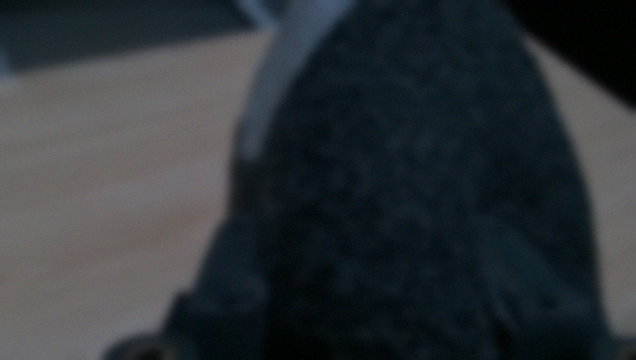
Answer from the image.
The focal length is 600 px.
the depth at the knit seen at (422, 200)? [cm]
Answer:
It's roughly 8.7 centimeters from the lens.
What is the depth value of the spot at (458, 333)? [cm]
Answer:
I'd estimate 7.6 centimeters.
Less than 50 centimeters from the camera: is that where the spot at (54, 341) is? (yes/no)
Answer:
Yes
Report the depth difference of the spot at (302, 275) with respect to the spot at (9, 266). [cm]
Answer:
Approximately -30.0 centimeters.
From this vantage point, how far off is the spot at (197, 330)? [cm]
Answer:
It's roughly 7.6 centimeters from the lens.
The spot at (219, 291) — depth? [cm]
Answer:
About 8.0 centimeters.
